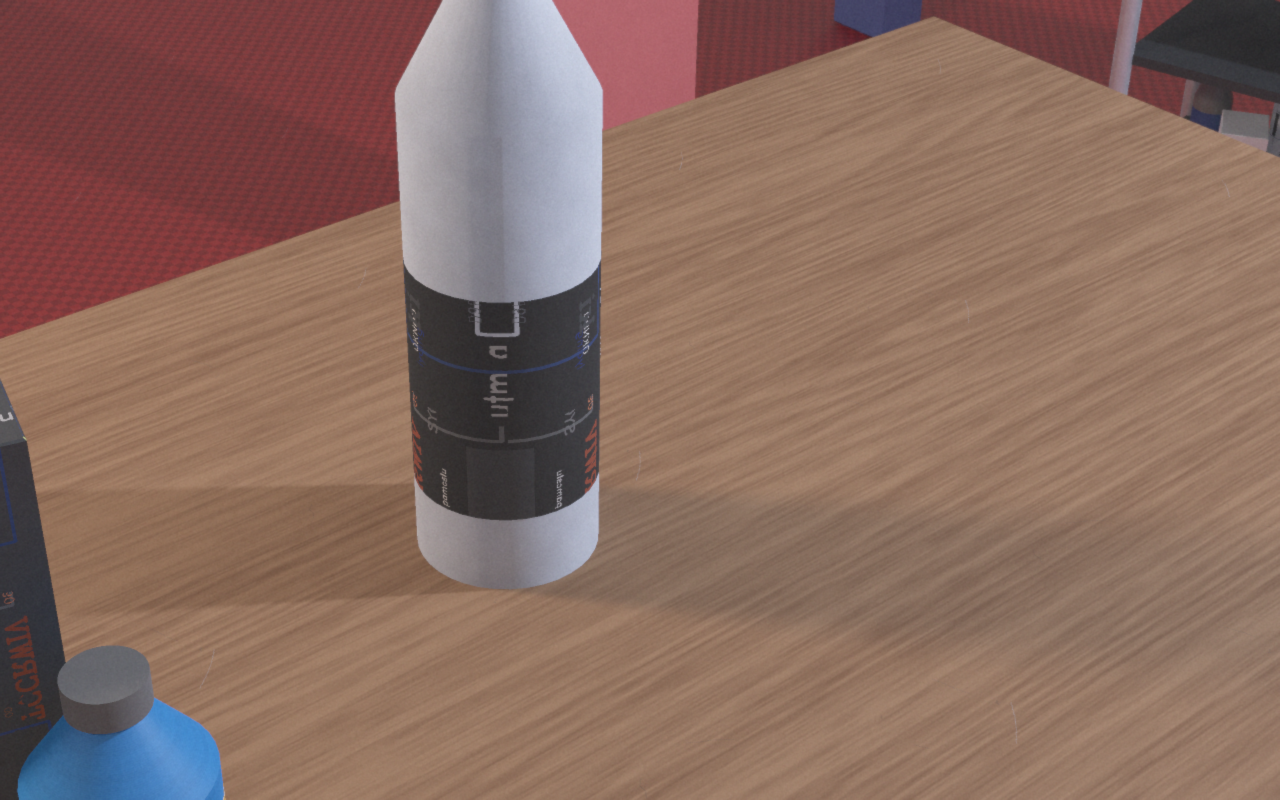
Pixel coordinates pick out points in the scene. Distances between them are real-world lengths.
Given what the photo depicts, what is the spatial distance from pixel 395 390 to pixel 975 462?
1.020 ft

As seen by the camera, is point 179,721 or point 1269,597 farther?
point 1269,597

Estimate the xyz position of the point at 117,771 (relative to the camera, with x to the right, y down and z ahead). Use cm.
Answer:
(-17.3, 12.3, 67.0)

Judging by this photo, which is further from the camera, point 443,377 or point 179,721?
point 443,377

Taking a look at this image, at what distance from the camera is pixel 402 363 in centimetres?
111.3

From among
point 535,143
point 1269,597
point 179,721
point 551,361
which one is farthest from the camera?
point 1269,597

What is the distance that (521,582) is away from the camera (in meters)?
0.946

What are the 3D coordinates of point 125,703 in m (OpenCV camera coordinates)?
(-0.169, 0.100, 0.664)

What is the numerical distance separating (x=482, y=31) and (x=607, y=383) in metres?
0.318

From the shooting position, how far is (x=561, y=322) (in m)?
0.879

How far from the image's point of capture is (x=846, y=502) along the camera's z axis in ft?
3.316

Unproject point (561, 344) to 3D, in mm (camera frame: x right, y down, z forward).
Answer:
(-34, -24, 885)

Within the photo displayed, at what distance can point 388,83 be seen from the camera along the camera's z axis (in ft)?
9.809

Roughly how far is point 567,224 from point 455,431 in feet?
0.372

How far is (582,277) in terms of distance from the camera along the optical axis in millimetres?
878

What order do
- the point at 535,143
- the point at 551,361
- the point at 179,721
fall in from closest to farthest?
1. the point at 179,721
2. the point at 535,143
3. the point at 551,361

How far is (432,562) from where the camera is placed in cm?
95.9

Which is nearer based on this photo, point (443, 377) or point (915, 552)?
point (443, 377)

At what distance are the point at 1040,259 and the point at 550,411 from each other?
0.442 meters

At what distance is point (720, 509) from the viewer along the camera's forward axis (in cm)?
100.4

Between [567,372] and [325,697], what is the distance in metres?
0.177

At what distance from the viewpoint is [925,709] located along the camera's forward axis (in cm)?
88.2

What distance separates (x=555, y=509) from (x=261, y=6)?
8.086 ft
